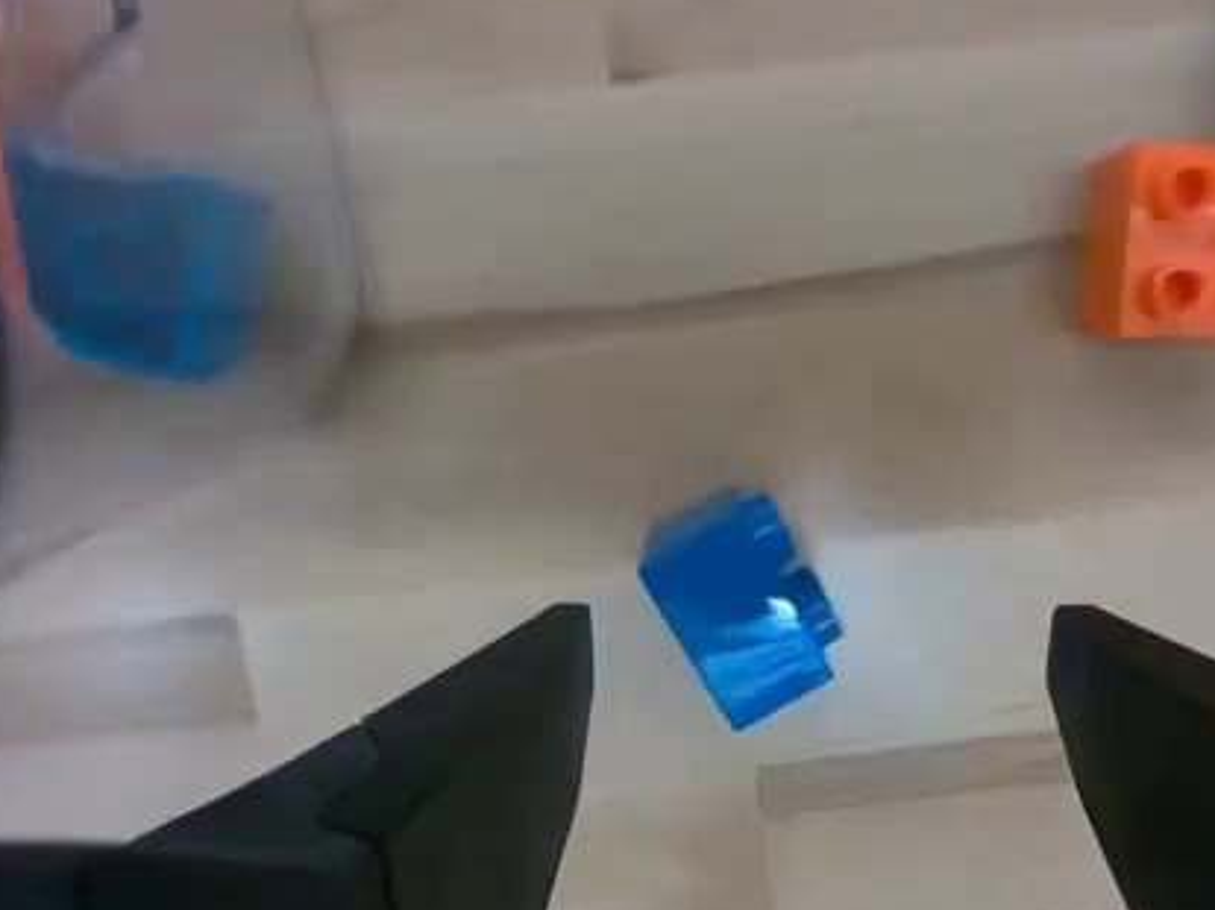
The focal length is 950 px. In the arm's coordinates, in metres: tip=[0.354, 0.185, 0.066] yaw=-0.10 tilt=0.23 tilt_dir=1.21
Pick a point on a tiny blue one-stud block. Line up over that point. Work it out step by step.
Tiny blue one-stud block: pixel (735, 585)
Going straight down, the gripper lands at: (786, 557)
Error right in the image ≈ -0.008 m
Error up in the image ≈ -0.004 m
Image right, in the arm's axes = (cos(yaw), sin(yaw)) = (cos(-0.10), sin(-0.10)) = (0.995, -0.100)
Image up, in the arm's axes = (-sin(yaw), cos(yaw)) = (0.100, 0.995)
Move = error right · image right + error up · image up = -0.008 · (0.995, -0.100) + (-0.004) · (0.100, 0.995) = (-0.008, -0.003) m
New position = tip + move = (0.354, 0.185) + (-0.008, -0.003) = (0.346, 0.182) m
Length of the move = √((-0.008)² + (-0.003)²) = 0.009 m
Lined up already (within 0.02 m)? 0.009 < 0.02, so yes
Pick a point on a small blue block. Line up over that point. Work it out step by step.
Small blue block: pixel (139, 236)
Going straight down, the gripper lands at: (786, 557)
Error right in the image ≈ -0.099 m
Error up in the image ≈ 0.052 m
Image right, in the arm's axes = (cos(yaw), sin(yaw)) = (cos(-0.10), sin(-0.10)) = (0.995, -0.100)
Image up, in the arm's axes = (-sin(yaw), cos(yaw)) = (0.100, 0.995)
Move = error right · image right + error up · image up = -0.099 · (0.995, -0.100) + 0.052 · (0.100, 0.995) = (-0.093, 0.062) m
New position = tip + move = (0.354, 0.185) + (-0.093, 0.062) = (0.261, 0.247) m
Length of the move = √((-0.093)² + 0.062²) = 0.112 m
Lined up already (within 0.02 m)? 0.112 ≥ 0.02, so no
